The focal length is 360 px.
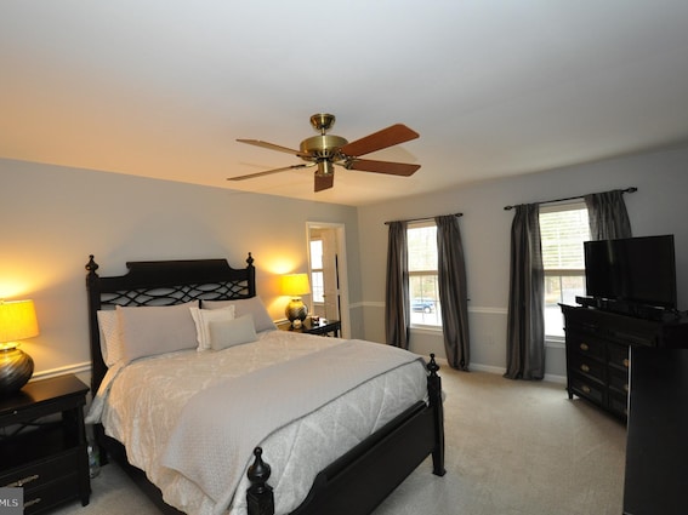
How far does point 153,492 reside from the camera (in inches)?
79.9

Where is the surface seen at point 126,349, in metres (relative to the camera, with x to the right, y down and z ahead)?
(-1.67, 0.71, 2.65)

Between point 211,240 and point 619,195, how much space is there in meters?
4.24

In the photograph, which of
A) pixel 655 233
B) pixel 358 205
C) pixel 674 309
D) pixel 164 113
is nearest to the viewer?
pixel 164 113

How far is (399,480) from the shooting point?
2.20 meters

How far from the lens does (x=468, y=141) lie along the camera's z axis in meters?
2.86

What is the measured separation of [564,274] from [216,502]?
4.12 m

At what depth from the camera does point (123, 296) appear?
3.12 meters

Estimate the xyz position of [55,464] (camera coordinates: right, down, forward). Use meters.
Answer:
(-1.85, 1.33, 2.20)

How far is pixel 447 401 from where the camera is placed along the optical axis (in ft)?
12.5

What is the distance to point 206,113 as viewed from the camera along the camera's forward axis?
206 centimetres

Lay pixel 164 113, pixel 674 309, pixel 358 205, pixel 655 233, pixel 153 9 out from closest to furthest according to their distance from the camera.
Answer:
1. pixel 153 9
2. pixel 164 113
3. pixel 674 309
4. pixel 655 233
5. pixel 358 205

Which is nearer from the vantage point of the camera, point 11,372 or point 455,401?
point 11,372

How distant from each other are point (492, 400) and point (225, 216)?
3.48m

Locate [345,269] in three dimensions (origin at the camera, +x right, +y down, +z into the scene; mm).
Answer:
(7, 188, 5593)

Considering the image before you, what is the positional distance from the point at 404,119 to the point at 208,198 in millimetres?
2422

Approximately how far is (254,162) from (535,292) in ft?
11.2

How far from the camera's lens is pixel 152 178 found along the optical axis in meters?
3.39

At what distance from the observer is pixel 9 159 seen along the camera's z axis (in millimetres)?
2600

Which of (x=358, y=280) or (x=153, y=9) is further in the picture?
(x=358, y=280)

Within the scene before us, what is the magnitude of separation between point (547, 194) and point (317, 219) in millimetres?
2881

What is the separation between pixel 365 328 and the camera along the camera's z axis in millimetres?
5872
